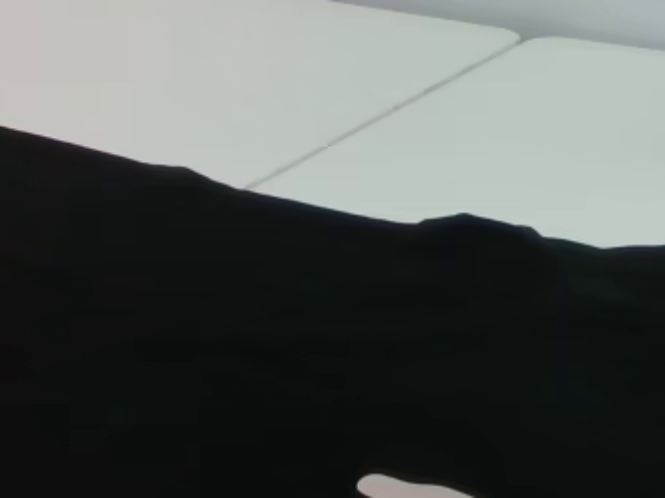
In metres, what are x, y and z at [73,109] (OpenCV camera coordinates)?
(-0.148, -0.080, 0.722)

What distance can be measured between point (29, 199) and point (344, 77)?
257 millimetres

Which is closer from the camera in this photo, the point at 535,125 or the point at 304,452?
the point at 304,452

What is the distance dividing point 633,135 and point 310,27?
0.999 feet

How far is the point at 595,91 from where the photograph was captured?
0.759 metres

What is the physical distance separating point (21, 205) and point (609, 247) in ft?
0.891

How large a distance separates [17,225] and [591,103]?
1.156ft

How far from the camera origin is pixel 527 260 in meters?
0.514

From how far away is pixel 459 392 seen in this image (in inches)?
16.63

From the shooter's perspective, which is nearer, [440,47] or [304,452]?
[304,452]

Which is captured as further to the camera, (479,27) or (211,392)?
(479,27)

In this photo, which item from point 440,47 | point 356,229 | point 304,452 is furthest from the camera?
point 440,47

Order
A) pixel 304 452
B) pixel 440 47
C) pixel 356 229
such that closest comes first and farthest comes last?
pixel 304 452, pixel 356 229, pixel 440 47

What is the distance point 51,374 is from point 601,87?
44.5cm

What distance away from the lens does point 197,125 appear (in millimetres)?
697

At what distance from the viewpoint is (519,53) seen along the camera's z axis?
0.839 m

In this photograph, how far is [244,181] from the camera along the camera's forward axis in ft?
2.029

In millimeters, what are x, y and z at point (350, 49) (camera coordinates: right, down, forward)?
(12, -138, 846)

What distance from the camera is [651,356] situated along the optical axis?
438 mm

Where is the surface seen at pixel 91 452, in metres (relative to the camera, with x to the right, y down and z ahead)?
(-0.076, 0.065, 0.400)

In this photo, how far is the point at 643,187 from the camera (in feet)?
1.992

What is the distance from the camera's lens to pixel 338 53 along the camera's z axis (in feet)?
2.738

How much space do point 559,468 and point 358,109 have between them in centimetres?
38.0
